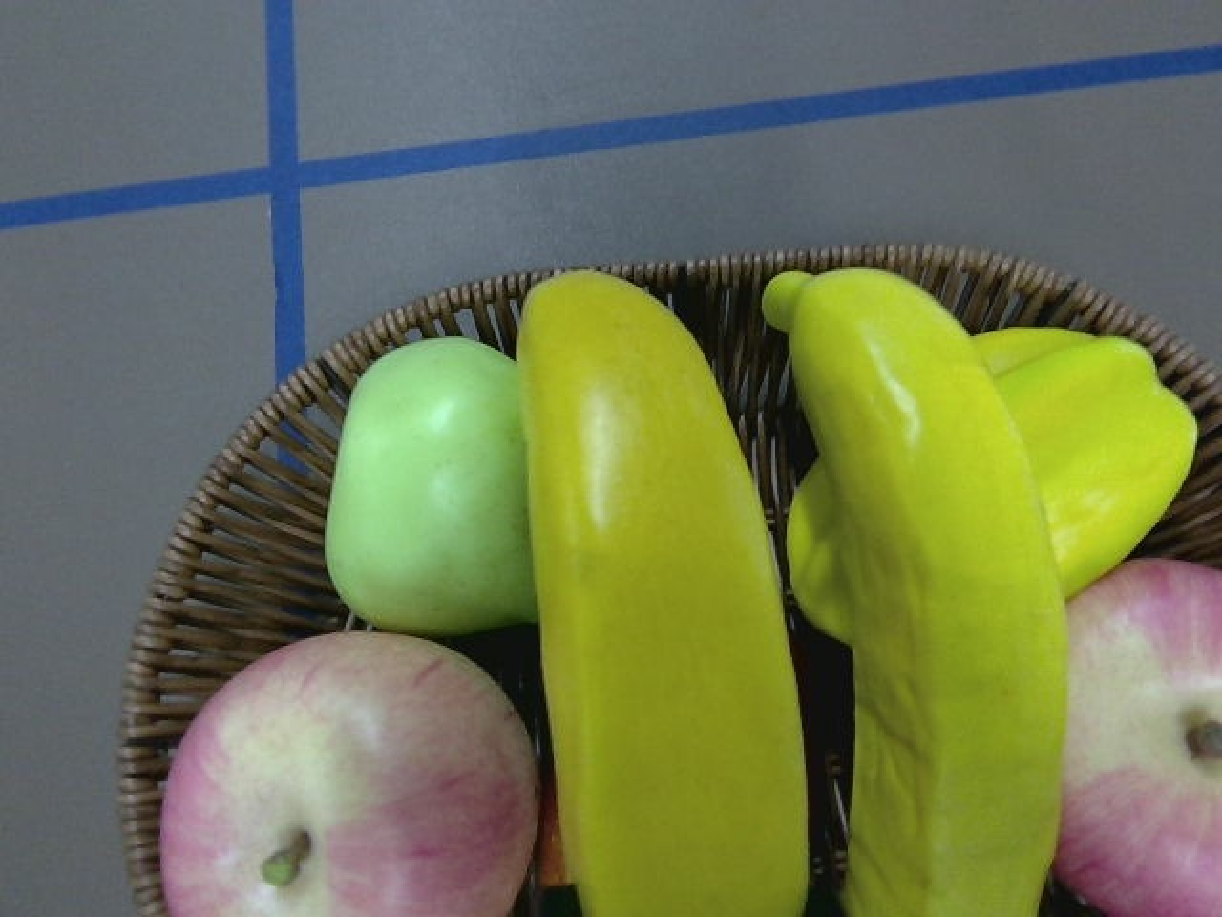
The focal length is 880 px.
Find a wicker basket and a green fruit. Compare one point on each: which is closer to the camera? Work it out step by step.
Wicker basket: at (239, 587), depth ≈ 23.9 cm
Green fruit: at (426, 514), depth ≈ 19.8 cm
Depths: 19.8 < 23.9
Answer: green fruit
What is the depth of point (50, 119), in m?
0.32
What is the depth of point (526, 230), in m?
0.30
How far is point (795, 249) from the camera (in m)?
0.30
